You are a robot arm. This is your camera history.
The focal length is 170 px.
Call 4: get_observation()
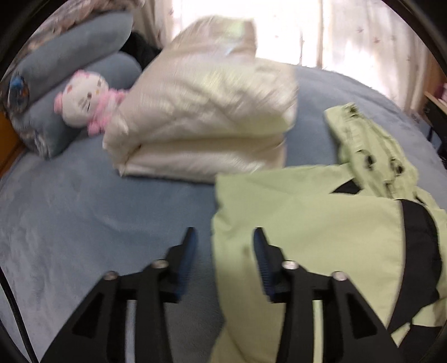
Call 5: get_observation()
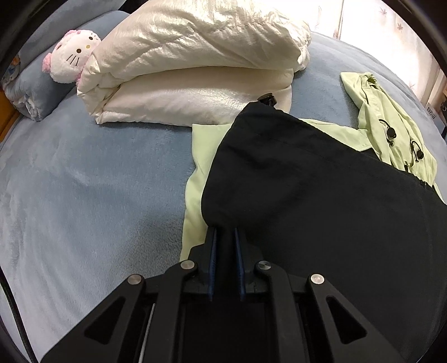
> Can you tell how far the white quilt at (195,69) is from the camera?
12.7 centimetres
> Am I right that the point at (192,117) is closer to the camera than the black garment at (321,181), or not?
Nope
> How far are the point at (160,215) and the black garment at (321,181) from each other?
13.2 centimetres
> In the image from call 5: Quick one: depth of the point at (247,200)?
11.9 centimetres
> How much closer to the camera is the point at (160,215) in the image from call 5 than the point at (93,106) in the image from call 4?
18.2 centimetres
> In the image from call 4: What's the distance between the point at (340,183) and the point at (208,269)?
21.2 centimetres
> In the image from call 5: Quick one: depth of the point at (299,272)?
9.9 centimetres
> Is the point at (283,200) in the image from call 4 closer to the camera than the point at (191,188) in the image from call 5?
Nope
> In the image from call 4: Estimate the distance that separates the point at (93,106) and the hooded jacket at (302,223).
50.9 centimetres
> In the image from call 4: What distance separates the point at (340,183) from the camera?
21.0 centimetres
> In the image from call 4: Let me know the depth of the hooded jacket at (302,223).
17.8 centimetres
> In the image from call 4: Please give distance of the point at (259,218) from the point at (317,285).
11.8 centimetres
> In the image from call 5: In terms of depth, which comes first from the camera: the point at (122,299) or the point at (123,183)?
The point at (122,299)
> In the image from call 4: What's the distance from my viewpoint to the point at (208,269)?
16.0 centimetres
